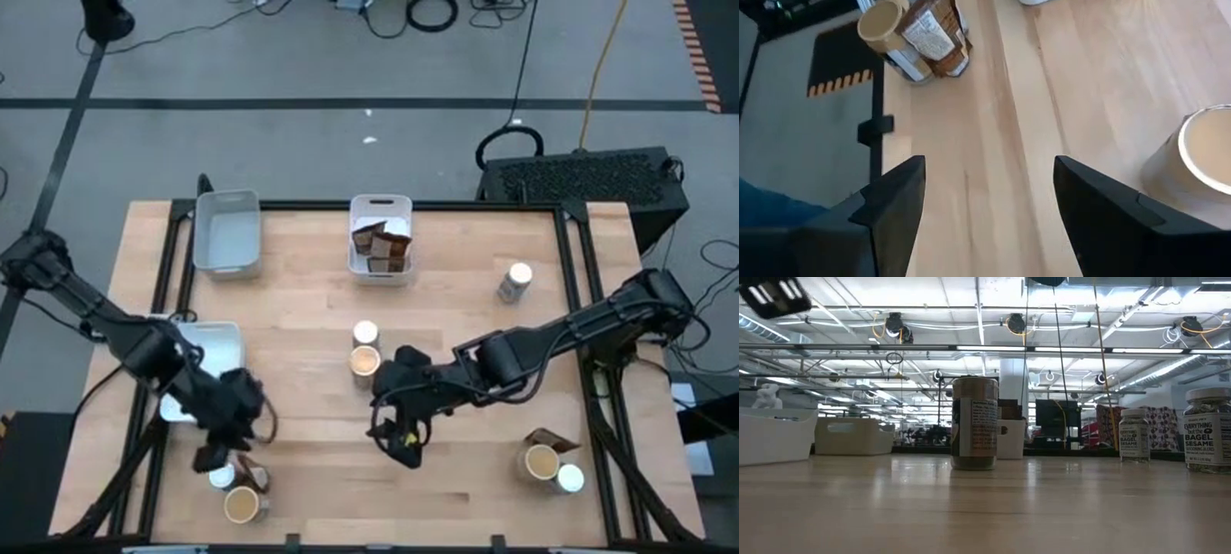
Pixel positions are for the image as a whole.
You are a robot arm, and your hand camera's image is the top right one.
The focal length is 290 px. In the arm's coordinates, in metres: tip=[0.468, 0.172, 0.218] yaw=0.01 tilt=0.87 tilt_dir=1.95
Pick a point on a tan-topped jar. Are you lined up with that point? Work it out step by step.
Tan-topped jar: at (1213, 150)
Where the gripper would land, going straight down: (1058, 218)
Offset right in the picture: about 0.107 m
Offset up in the picture: about 0.026 m
Picture right, in the arm's axes = (cos(yaw), sin(yaw)) = (cos(0.01), sin(0.01)) = (1.000, 0.010)
Picture up, in the arm's axes = (-sin(yaw), cos(yaw)) = (-0.010, 1.000)
Move = offset right * picture right + offset up * picture up = 0.107 * (1.000, 0.010) + 0.026 * (-0.010, 1.000) = (0.107, 0.027) m
Goal = tip + move = (0.468, 0.172) + (0.107, 0.027) = (0.575, 0.199) m
Length of the move = sqrt(0.107^2 + 0.027^2) = 0.110 m
Lined up (within 0.02 m)? 0.110 >= 0.02, so no
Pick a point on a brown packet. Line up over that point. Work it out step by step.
Brown packet: at (934, 25)
Where the gripper would land, going straight down: (1058, 218)
Offset right in the picture: about -0.097 m
Offset up in the picture: about 0.197 m
Picture right, in the arm's axes = (cos(yaw), sin(yaw)) = (cos(0.01), sin(0.01)) = (1.000, 0.010)
Picture up, in the arm's axes = (-sin(yaw), cos(yaw)) = (-0.010, 1.000)
Move = offset right * picture right + offset up * picture up = -0.097 * (1.000, 0.010) + 0.197 * (-0.010, 1.000) = (-0.099, 0.196) m
Goal = tip + move = (0.468, 0.172) + (-0.099, 0.196) = (0.369, 0.368) m
Length of the move = sqrt((-0.099)^2 + 0.196^2) = 0.220 m
Lined up to begin with (within 0.02 m)? 0.220 >= 0.02, so no
